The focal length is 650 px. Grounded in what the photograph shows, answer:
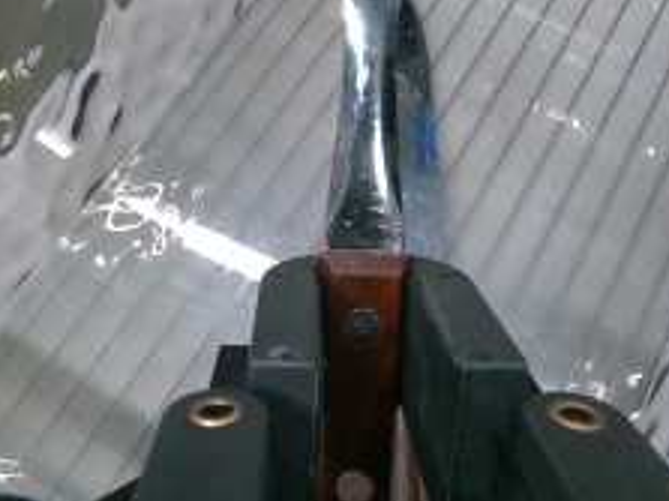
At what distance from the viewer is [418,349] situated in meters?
0.08

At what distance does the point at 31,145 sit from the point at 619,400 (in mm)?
151

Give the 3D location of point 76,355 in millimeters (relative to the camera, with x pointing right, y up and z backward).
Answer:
(-65, -26, -160)

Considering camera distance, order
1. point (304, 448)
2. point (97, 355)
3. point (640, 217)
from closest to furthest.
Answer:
1. point (304, 448)
2. point (97, 355)
3. point (640, 217)

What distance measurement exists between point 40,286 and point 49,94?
5.5 cm

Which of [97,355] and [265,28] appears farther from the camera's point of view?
[265,28]

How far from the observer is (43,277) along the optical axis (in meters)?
0.17

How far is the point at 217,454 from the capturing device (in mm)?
60

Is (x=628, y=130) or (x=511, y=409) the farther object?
(x=628, y=130)

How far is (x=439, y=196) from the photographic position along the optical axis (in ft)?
0.59

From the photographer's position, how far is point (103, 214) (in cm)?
17.3

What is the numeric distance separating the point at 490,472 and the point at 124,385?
0.365ft

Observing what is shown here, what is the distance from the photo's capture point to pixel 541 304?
0.17 m

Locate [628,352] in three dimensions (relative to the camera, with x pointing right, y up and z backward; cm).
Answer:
(7.4, -2.6, -16.8)

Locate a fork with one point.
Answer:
(364, 202)

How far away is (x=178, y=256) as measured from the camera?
170 millimetres

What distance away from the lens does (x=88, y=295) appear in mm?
166

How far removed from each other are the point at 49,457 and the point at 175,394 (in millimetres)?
33
